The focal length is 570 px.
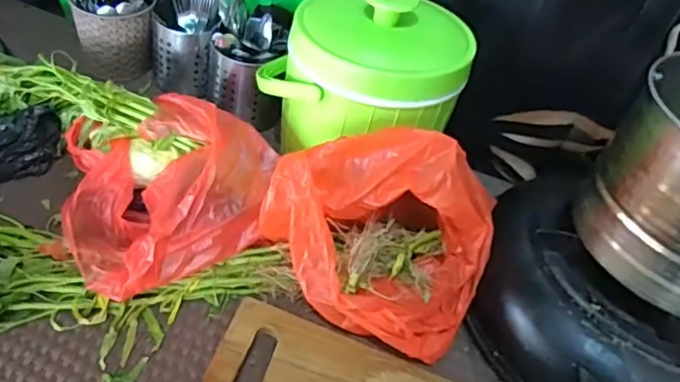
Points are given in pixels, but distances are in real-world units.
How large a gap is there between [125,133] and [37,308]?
0.778 feet

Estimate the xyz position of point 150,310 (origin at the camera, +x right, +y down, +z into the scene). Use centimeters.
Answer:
(-21.6, 13.5, 62.9)

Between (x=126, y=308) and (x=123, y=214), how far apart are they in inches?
4.52

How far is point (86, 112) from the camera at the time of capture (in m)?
0.718

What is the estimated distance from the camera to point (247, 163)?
67.5cm

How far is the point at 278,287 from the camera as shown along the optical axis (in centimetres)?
66.5

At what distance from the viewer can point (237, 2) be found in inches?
32.51

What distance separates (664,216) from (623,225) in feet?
0.127

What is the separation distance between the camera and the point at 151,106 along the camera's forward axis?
720mm

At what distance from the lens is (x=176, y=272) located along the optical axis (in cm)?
63.3

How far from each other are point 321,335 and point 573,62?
487 mm

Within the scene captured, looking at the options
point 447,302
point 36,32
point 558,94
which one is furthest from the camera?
point 36,32

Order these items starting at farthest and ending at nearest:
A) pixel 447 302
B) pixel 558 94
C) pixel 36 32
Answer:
1. pixel 36 32
2. pixel 558 94
3. pixel 447 302

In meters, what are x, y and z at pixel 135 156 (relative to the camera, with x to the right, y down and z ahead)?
(-0.264, -0.043, 0.696)

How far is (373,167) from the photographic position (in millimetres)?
630

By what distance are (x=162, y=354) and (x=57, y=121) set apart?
0.371 meters

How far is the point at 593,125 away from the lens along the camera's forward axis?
0.847m

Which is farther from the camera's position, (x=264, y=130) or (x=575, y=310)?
(x=264, y=130)

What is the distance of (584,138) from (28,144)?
776 mm

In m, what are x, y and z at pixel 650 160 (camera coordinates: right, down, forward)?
(0.281, -0.031, 0.584)

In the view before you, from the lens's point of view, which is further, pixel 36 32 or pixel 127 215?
pixel 36 32

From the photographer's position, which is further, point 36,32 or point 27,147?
point 36,32

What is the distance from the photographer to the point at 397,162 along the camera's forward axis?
63.0cm
